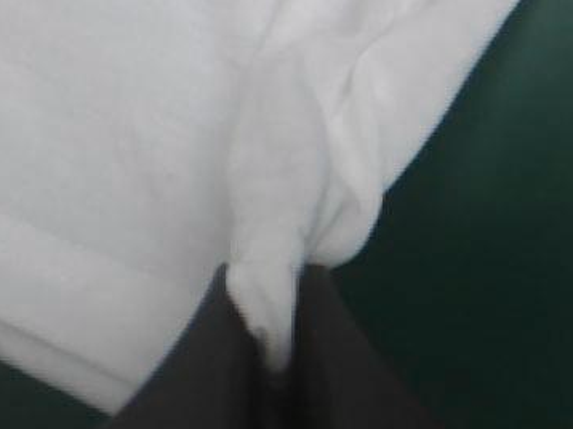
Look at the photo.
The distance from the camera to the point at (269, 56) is 6.3 inches.
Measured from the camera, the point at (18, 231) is 7.1 inches away.
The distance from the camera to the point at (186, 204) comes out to 6.6 inches.
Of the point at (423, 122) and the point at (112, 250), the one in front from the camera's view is the point at (423, 122).
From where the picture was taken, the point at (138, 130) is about 6.7 inches away.
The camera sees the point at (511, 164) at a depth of 6.0 inches.
